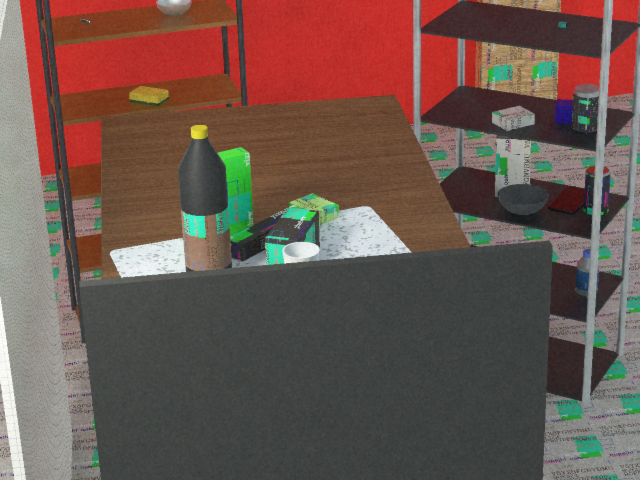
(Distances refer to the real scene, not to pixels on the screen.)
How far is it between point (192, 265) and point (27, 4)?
9.100ft

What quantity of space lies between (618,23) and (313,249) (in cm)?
147.9

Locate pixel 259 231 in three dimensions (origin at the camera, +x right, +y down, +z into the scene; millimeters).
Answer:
(-119, -17, 2973)

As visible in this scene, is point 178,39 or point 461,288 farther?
point 178,39

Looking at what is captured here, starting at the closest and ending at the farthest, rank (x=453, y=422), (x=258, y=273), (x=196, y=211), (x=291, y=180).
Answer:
(x=258, y=273), (x=453, y=422), (x=196, y=211), (x=291, y=180)

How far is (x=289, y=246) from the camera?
279.7 centimetres

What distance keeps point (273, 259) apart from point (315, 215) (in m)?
0.13

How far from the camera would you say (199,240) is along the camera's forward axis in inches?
109.89

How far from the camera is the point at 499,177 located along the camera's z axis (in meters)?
4.12

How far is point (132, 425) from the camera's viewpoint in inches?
95.76

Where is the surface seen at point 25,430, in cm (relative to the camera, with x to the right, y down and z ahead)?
(-54.8, 35.5, 281.5)

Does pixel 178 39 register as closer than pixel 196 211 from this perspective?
No

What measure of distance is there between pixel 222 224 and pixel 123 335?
19.14 inches

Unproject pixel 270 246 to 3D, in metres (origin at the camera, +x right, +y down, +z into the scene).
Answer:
(-0.093, 0.012, 2.855)

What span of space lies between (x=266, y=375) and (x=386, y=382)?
0.20 meters

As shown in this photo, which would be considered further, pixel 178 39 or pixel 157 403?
pixel 178 39

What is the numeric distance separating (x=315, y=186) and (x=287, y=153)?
0.644 feet

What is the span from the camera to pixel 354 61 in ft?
18.98

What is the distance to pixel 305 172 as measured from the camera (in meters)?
3.32

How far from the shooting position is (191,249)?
9.212 feet

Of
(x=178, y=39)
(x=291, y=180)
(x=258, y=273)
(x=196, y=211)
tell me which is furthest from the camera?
(x=178, y=39)

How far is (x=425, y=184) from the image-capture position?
127.70 inches

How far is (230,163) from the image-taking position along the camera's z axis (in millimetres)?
2952
